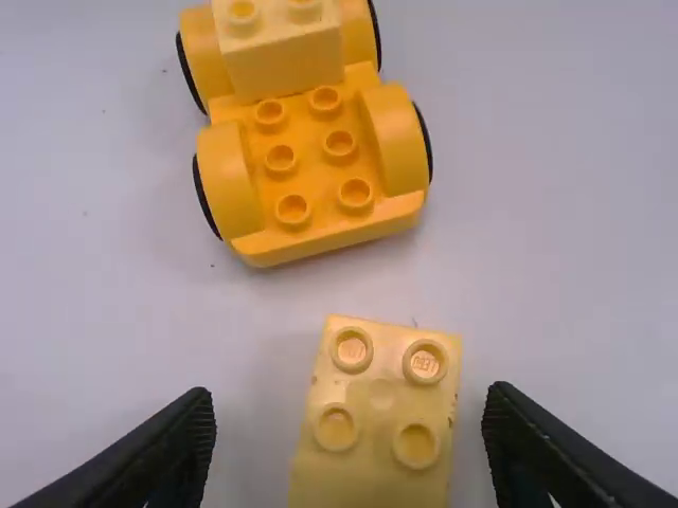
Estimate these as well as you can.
how much do we shift the wrist sideways to center the fingers on the yellow block
Report lengths in centimeters. Reply in plain English. Roughly 0.7 centimetres right.
